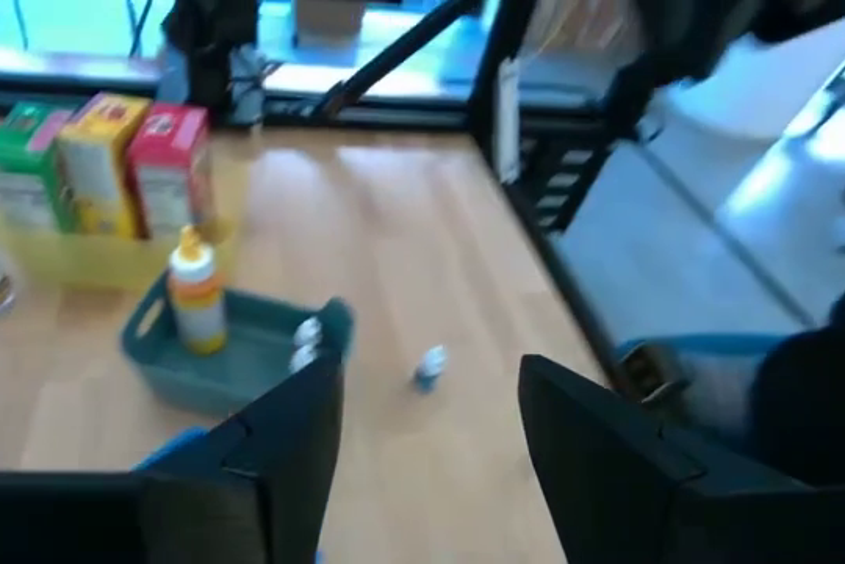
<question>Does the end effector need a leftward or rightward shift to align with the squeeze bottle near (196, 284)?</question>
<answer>left</answer>
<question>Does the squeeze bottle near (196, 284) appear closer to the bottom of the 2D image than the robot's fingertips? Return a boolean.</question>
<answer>False</answer>
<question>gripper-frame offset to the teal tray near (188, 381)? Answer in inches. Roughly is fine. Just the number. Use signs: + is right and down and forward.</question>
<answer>-6, 5, 8</answer>
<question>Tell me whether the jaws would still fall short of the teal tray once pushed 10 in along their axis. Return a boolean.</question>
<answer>False</answer>
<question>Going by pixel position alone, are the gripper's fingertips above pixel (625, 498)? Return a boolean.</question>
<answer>True</answer>
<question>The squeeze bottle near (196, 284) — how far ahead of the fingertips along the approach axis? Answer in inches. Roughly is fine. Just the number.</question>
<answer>9</answer>
